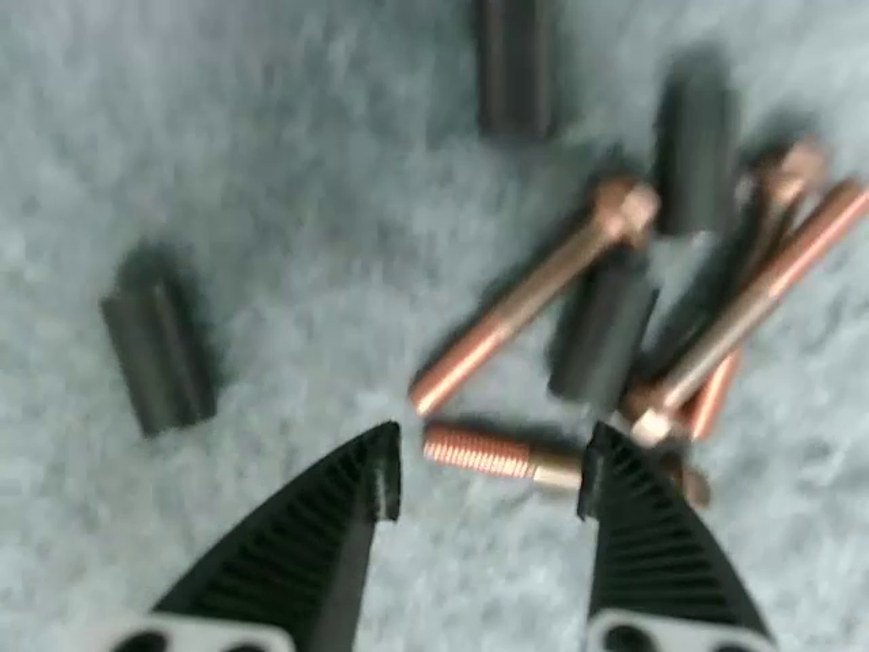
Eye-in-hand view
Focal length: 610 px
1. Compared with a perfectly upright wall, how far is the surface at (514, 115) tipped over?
77 deg
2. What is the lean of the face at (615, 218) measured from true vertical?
66 deg
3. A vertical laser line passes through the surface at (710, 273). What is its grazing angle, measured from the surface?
89 deg
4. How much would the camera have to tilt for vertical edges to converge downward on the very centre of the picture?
12 deg
